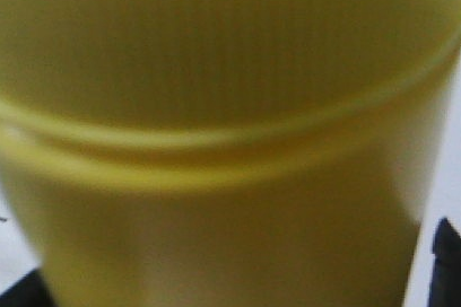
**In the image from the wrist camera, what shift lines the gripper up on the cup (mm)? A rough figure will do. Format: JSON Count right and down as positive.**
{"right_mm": -10, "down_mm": -52}

